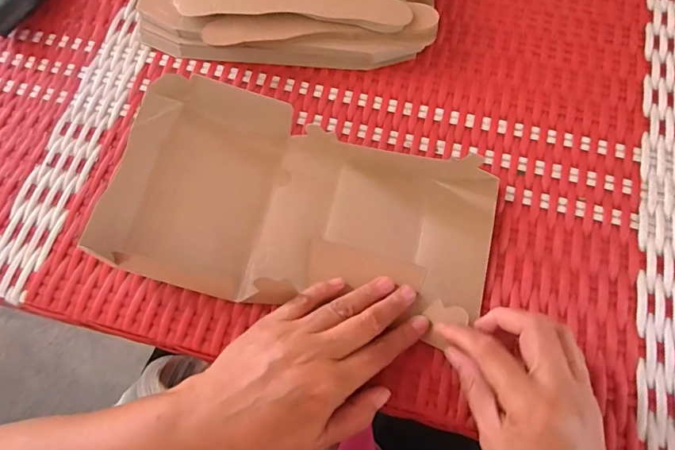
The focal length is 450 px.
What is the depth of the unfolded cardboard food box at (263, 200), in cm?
33.7
